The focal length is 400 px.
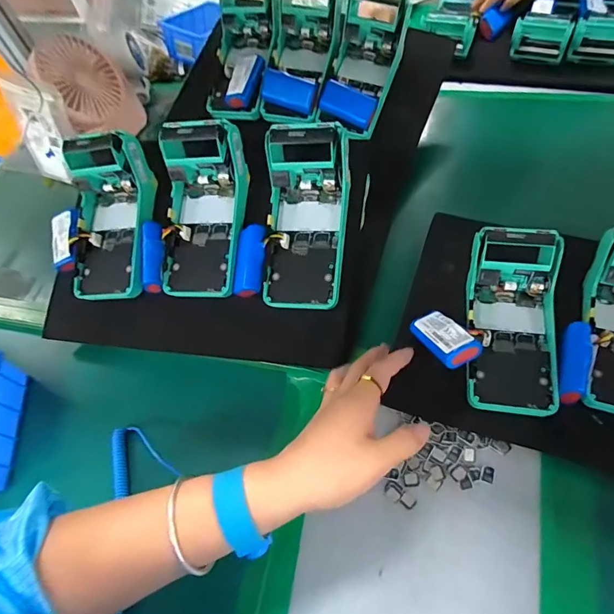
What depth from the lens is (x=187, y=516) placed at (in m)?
0.255

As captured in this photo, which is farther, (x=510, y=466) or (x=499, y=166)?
(x=499, y=166)

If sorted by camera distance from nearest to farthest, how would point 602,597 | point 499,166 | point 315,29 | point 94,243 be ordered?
point 602,597
point 94,243
point 315,29
point 499,166

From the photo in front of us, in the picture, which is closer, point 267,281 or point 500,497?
point 500,497

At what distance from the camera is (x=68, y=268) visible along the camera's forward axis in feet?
1.533

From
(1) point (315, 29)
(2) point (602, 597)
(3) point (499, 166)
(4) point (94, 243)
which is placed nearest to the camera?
(2) point (602, 597)

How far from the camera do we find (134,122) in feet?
2.195

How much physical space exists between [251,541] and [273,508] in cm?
3.7

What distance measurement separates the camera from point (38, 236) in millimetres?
591

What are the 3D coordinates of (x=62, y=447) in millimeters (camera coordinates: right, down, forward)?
(-248, 146, 416)

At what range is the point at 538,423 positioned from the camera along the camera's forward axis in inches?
13.42

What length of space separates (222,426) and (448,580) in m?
0.335

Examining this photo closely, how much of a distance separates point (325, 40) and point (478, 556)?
24.16 inches

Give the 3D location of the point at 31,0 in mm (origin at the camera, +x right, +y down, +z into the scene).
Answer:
(-455, -504, 748)

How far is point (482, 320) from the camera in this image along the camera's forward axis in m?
0.385

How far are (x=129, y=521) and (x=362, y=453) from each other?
0.511 ft

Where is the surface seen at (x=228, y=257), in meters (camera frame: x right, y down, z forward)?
(-0.078, -0.047, 0.418)

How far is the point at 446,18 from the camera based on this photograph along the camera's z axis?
0.607 metres

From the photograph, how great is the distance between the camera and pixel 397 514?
329 mm

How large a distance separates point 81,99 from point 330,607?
26.83 inches

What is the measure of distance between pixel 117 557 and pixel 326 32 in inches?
23.85

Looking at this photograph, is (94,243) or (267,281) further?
(94,243)

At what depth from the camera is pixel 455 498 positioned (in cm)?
32.8
